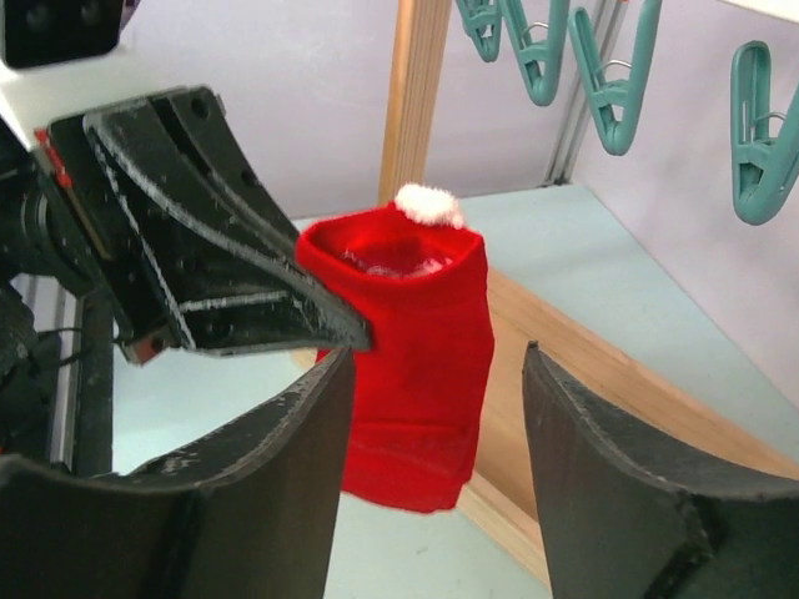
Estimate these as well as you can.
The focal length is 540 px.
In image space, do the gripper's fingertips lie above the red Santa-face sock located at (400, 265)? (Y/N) N.
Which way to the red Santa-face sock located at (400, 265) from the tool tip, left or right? Left.
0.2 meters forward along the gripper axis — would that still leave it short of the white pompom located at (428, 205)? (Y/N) N.
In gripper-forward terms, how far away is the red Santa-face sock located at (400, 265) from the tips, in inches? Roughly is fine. 2 inches.
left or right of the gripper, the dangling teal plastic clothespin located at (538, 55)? Right.
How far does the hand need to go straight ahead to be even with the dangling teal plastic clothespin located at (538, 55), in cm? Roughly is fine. 16 centimeters.
